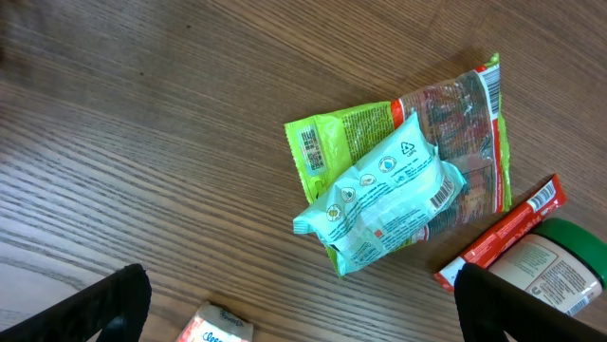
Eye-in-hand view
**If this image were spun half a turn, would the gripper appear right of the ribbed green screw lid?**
Yes.

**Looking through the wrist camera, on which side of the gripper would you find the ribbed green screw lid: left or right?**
Right.

